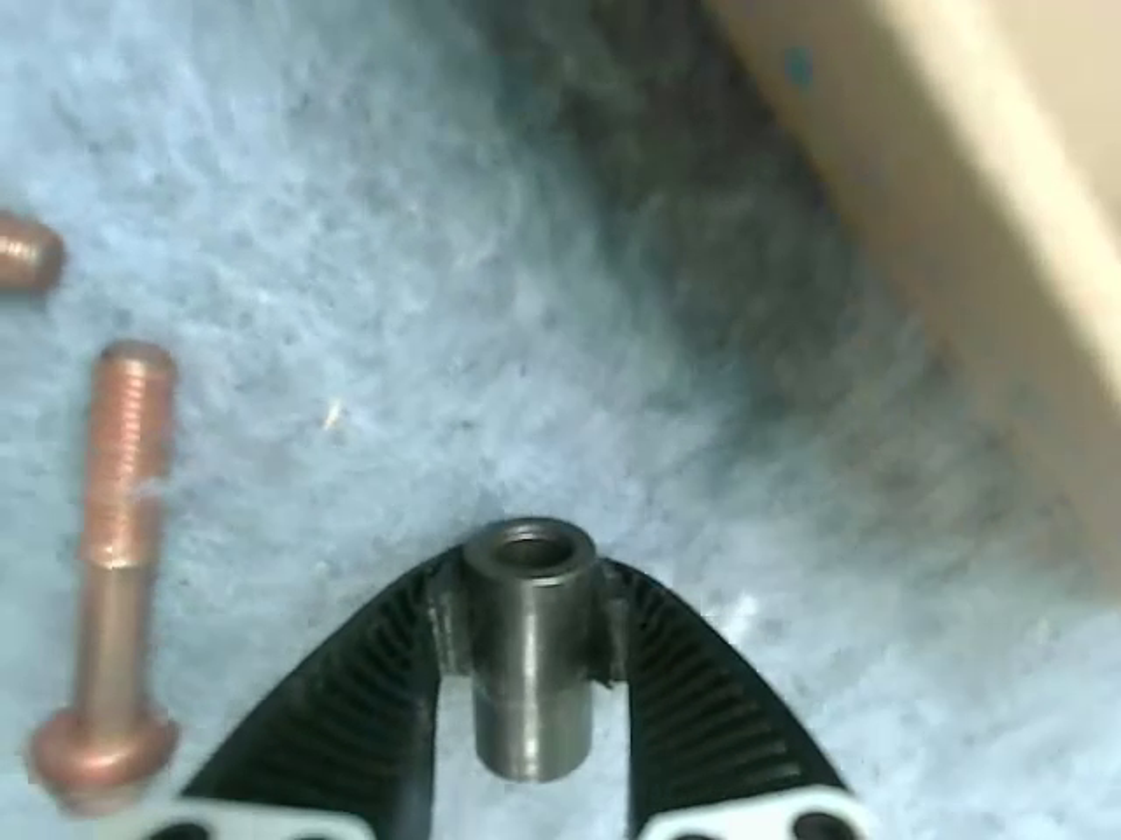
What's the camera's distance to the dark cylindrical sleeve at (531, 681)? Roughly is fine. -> Approximately 0.10 m.
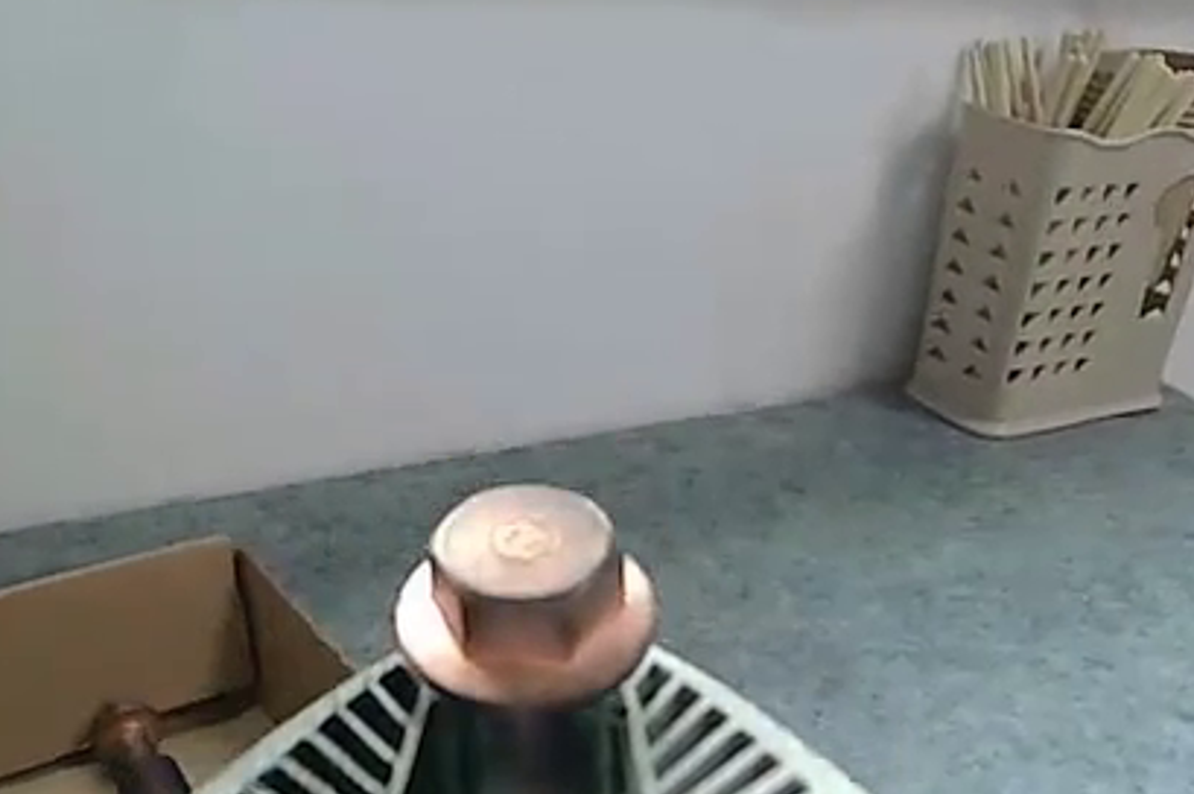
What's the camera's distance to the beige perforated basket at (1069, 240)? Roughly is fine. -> Approximately 0.64 m.
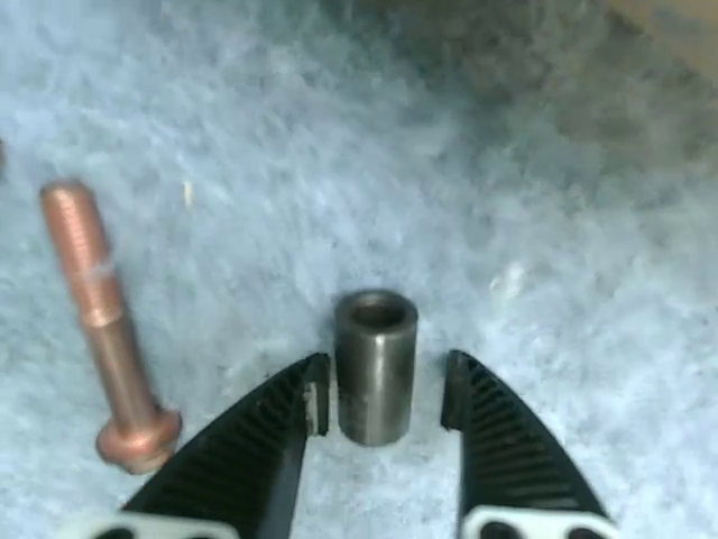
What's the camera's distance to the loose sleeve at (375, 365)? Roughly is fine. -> Approximately 0.10 m.
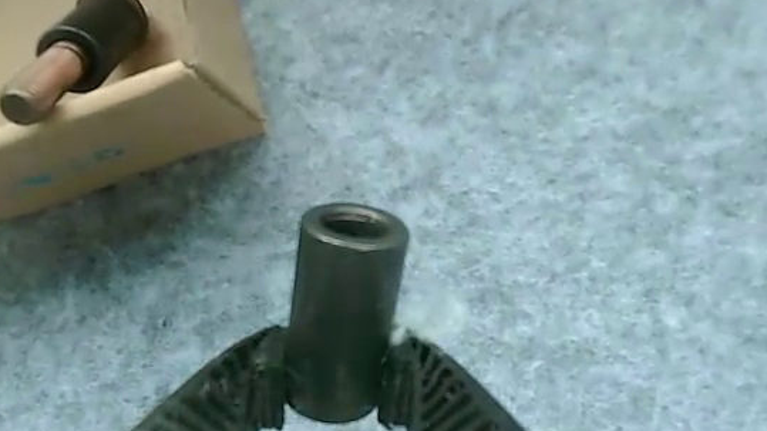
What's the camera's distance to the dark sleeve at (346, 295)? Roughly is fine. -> Approximately 0.10 m.
